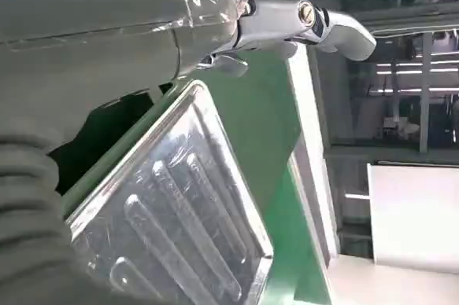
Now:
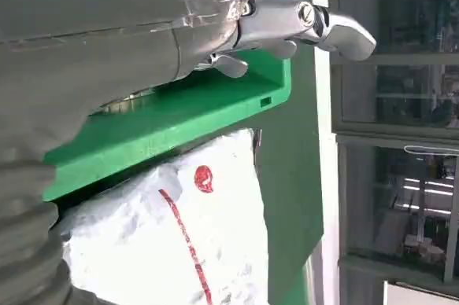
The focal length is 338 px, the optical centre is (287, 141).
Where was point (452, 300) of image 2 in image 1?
[428, 167]
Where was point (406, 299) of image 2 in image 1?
[388, 174]
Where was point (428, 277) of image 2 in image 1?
[406, 151]
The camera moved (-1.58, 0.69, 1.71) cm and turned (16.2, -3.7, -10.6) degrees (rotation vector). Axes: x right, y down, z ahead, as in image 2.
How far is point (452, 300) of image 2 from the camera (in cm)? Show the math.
Match in image 1: (428, 167)
Lens distortion: small
With the camera's turn undone = (428, 167) rotated by (-16.2, 3.7, 10.6) degrees = (449, 302)
Shift in x = 449 − 452 = -3 px, too small to triangulate
Depth by eye ≈ 269.9 cm
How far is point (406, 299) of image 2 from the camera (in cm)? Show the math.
Match in image 1: (388, 174)
Lens distortion: small
With the camera's turn undone = (388, 174) rotated by (-16.2, 3.7, 10.6) degrees = (403, 300)
Shift in x = 403 − 406 = -3 px, too small to triangulate
Depth by eye ≈ 288.7 cm
